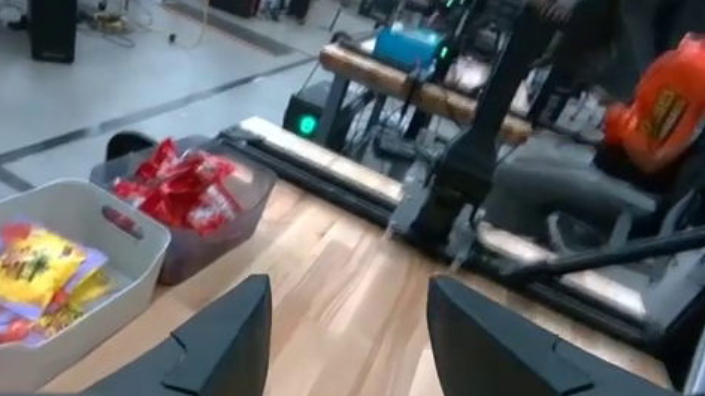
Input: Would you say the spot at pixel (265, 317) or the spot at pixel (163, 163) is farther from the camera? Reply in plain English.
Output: Looks like the spot at pixel (163, 163).
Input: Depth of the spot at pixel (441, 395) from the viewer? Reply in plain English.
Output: The depth is 500 mm.
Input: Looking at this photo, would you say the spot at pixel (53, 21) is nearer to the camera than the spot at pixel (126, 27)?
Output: Yep.
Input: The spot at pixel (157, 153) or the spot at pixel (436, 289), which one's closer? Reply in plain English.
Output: The spot at pixel (436, 289) is closest.
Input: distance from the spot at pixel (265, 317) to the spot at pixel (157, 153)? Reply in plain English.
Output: Looks like 513 mm.
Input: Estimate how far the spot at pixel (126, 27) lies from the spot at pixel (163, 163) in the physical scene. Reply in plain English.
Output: Roughly 4158 mm.
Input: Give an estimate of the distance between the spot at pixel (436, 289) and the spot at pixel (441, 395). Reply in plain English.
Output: Somewhere around 446 mm.
